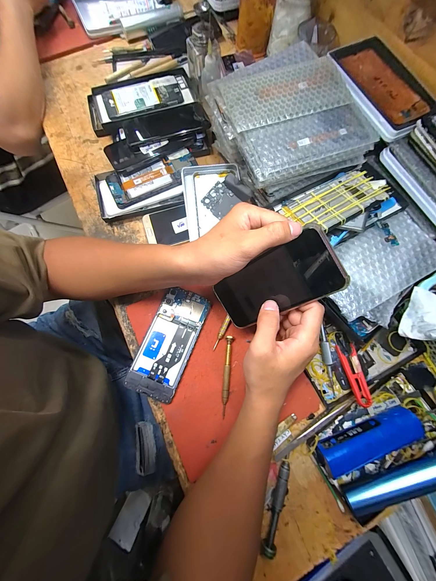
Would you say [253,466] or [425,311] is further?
[425,311]

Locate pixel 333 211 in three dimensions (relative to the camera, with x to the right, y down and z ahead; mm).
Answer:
(163, -111, 303)

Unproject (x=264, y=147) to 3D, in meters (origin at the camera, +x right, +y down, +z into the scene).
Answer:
(0.062, -0.189, 0.286)

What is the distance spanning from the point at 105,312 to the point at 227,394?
0.309m

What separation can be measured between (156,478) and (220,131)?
66.0 centimetres

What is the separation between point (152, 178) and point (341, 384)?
44.5 centimetres

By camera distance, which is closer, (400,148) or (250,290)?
(250,290)

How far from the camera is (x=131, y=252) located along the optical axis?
0.872 feet

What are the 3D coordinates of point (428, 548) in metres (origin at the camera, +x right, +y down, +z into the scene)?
(0.320, 0.393, 0.329)

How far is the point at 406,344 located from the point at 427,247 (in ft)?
0.472

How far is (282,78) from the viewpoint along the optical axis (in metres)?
0.298

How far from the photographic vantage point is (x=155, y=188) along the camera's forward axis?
1.235 feet

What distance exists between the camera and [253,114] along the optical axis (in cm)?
29.1

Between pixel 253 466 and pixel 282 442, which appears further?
pixel 282 442

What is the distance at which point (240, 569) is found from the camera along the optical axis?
212 millimetres

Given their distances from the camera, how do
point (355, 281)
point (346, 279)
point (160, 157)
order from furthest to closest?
1. point (160, 157)
2. point (355, 281)
3. point (346, 279)

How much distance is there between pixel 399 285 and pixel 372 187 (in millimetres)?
144

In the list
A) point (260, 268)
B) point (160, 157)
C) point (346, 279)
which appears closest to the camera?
point (346, 279)

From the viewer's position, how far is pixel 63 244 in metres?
0.293

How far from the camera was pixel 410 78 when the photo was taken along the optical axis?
0.329m

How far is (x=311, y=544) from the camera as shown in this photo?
0.265 metres

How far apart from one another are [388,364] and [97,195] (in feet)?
1.806

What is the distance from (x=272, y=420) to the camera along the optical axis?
239mm
